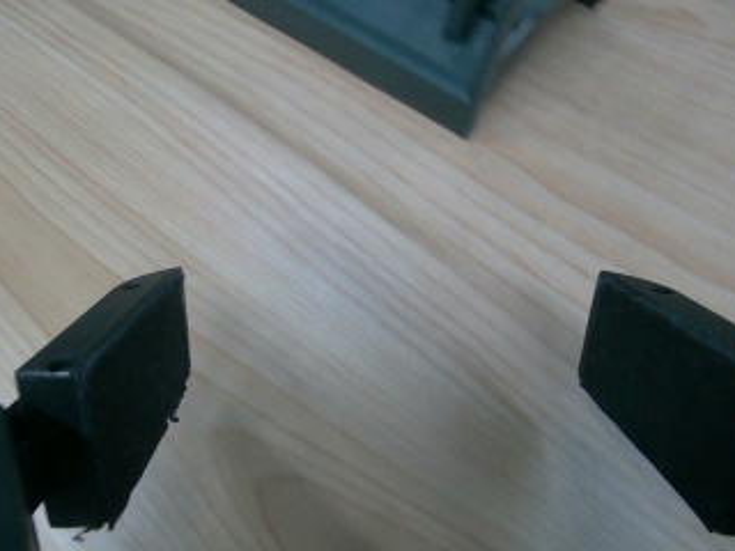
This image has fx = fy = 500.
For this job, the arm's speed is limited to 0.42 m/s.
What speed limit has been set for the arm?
The arm's speed limit is 0.42 m/s.
Distance between the point at column 423, row 58 and the spot at column 37, row 260 please
I need it in inches. Digits only.
4.9
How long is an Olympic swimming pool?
An Olympic swimming pool is 50 metres long.
Depth reading at the spot at column 504, row 269? I need it in inches. Digits only.
5.3
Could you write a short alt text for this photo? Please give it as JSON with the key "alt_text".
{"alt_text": "Two black gripper fingers held open above a pale surface with wood grain, with part of a dark object at the top edge."}
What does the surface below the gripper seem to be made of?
It seems to be made of light-coloured wood, or something with a wood-grain finish.
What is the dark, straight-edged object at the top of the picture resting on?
The pale wood-grain surface
